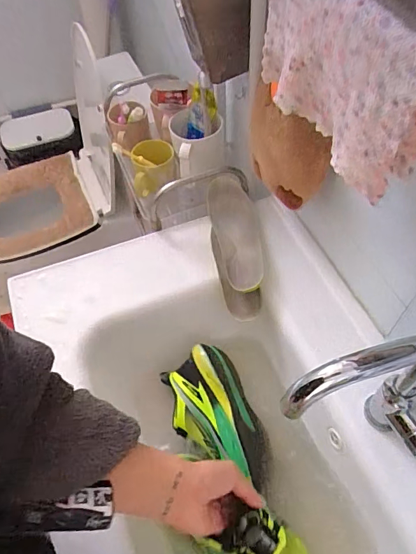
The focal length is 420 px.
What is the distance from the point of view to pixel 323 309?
0.631m

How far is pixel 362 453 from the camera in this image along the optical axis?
516 mm

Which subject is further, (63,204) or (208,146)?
(63,204)

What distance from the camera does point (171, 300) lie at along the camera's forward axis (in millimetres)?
625

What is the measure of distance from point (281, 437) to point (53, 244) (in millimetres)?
862

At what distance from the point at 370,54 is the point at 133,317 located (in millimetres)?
448

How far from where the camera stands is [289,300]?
2.124 ft

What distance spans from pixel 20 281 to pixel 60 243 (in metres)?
0.574

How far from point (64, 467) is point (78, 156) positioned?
3.921ft

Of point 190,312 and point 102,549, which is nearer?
point 102,549

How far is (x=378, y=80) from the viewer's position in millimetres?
301

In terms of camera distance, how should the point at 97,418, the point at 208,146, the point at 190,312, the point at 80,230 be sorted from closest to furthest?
the point at 97,418
the point at 190,312
the point at 208,146
the point at 80,230

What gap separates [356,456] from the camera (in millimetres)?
520

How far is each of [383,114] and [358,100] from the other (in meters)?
0.030

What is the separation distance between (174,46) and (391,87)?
1151 mm

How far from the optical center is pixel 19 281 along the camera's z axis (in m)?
0.641

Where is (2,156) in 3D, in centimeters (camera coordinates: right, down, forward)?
(-74.5, -43.9, 157.0)

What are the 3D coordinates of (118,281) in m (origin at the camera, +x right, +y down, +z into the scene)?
(-0.136, 0.007, 0.649)

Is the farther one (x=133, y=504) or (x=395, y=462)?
(x=395, y=462)

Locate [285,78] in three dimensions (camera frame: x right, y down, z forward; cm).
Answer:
(7.4, -19.1, 40.1)

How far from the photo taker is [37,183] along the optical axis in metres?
1.310

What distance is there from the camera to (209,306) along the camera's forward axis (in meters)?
0.623

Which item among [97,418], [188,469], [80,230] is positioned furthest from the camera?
[80,230]
